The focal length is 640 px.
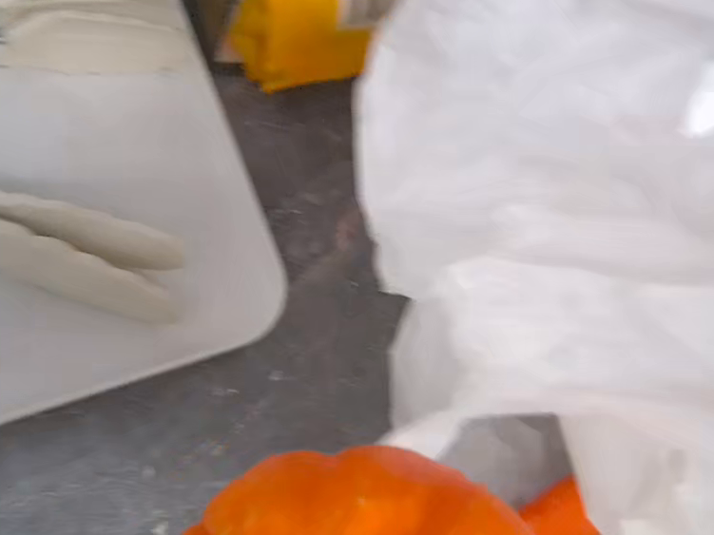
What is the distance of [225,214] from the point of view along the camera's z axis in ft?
1.13

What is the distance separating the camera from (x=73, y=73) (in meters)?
0.34

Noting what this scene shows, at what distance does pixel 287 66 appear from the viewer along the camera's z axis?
36.7 centimetres

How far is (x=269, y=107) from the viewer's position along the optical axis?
1.298 feet

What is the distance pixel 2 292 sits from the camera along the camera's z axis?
282 millimetres

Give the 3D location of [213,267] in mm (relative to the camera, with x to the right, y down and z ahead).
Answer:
(-74, 1, 328)

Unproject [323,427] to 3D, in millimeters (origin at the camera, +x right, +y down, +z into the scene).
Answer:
(-17, 79, 327)

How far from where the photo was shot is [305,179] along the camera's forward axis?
387 mm

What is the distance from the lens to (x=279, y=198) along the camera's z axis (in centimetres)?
37.3

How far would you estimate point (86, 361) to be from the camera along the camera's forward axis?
0.29 m

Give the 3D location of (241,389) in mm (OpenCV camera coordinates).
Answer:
(-58, 58, 317)

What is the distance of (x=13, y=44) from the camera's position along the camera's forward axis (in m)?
0.31
